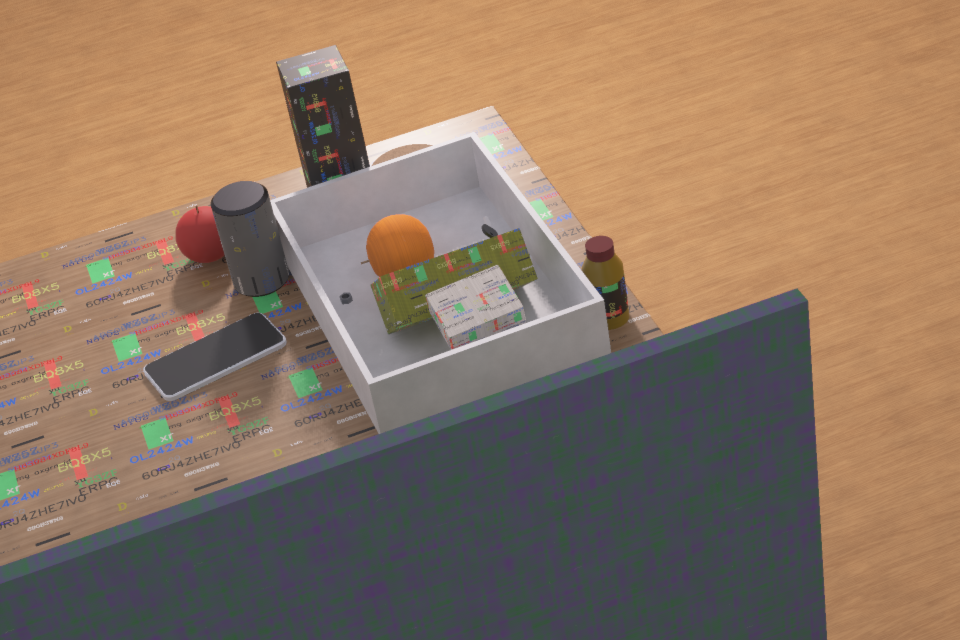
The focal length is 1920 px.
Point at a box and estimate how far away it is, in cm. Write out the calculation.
Position in the image: (445, 270)
Endpoints: (378, 307), (528, 254)
Size in the image = √((528 − 378)² + (307 − 254)²) = 159 px
Physical size ≈ 17.1 cm
Distance = focal length × physical size ÷ size in the image = 1920 × 17.1 ÷ 159 = 206.5 cm
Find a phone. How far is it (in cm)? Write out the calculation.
Position in the image: (214, 356)
Endpoints: (153, 385), (275, 327)
Size in the image = √((275 − 153)² + (385 − 327)²) = 135 px
Physical size ≈ 15.0 cm
Distance = focal length × physical size ÷ size in the image = 1920 × 15.0 ÷ 135 = 213.3 cm
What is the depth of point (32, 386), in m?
2.14
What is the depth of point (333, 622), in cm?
164.5
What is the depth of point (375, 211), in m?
2.28
